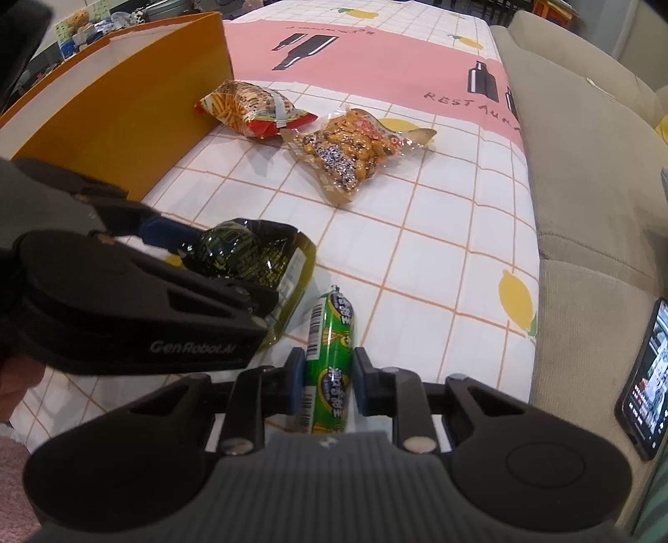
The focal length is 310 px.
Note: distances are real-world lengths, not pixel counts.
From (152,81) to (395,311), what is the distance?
239 mm

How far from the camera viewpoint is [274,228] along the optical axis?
0.155 m

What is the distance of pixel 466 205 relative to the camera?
0.217 metres

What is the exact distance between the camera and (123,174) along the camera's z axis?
19.2cm

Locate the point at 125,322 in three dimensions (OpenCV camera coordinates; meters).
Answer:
(-0.047, 0.009, 0.060)

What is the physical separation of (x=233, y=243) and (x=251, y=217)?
61 mm

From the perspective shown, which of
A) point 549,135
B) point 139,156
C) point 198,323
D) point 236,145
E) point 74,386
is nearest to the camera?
point 198,323

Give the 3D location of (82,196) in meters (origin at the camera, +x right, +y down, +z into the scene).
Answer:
(-0.114, -0.040, 0.106)

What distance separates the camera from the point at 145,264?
88mm

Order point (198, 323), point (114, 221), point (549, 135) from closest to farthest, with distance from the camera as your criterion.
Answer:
point (198, 323), point (114, 221), point (549, 135)

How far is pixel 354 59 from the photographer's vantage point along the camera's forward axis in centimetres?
34.6

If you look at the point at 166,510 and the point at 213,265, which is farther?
the point at 213,265

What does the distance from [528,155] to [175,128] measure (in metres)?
0.348

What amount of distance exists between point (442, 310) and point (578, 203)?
22.2 cm

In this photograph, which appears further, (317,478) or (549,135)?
(549,135)

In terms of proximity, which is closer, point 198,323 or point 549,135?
point 198,323

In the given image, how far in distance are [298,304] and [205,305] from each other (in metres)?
0.090

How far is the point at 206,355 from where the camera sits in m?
0.091

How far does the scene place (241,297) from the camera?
117 mm

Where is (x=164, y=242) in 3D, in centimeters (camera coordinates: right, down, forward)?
(-9.3, -2.3, 15.7)

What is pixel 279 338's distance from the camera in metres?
0.168

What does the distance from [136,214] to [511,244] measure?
241 millimetres

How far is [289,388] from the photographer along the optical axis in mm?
92
